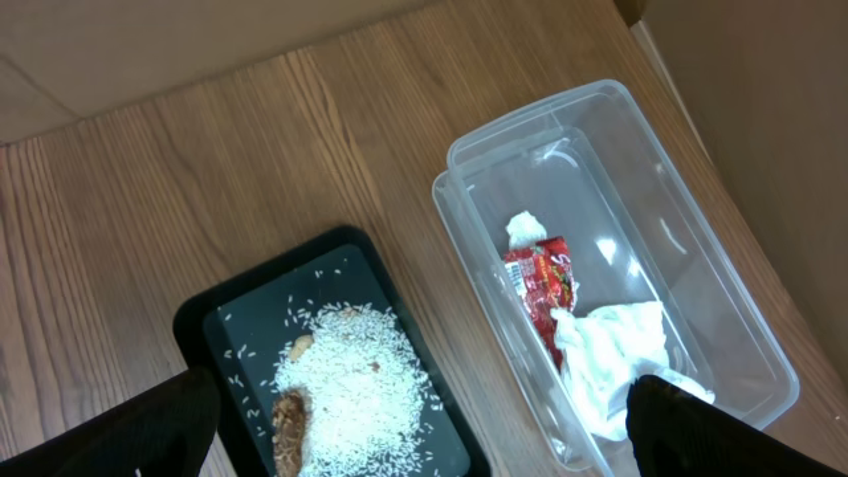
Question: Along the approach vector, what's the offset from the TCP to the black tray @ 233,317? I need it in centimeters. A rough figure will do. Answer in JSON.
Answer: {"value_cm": 26}

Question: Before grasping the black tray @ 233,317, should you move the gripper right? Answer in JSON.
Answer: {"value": false}

